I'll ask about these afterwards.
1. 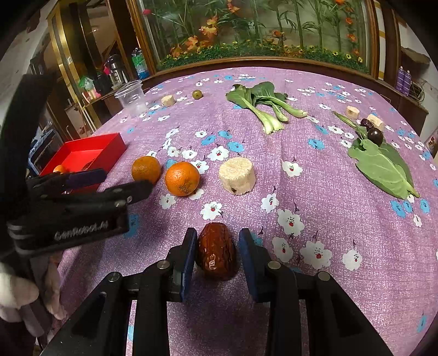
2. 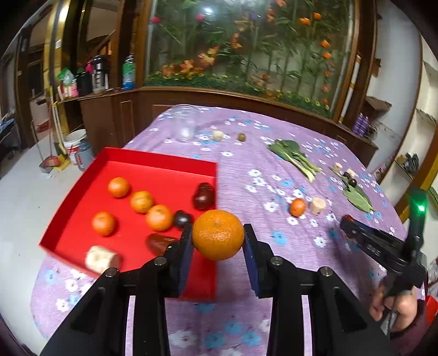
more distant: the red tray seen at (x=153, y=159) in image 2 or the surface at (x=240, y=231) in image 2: the red tray seen at (x=153, y=159) in image 2
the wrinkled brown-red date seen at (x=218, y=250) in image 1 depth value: 4.0 inches
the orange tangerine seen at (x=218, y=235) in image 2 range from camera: 3.9 inches
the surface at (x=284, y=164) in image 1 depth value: 6.7 inches
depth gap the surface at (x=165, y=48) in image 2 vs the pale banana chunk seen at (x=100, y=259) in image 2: 34.3 inches
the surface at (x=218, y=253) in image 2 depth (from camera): 3.9 inches
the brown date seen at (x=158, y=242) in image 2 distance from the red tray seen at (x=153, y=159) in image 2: 7.0 inches
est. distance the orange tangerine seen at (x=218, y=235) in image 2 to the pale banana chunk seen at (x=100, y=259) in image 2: 5.5 inches
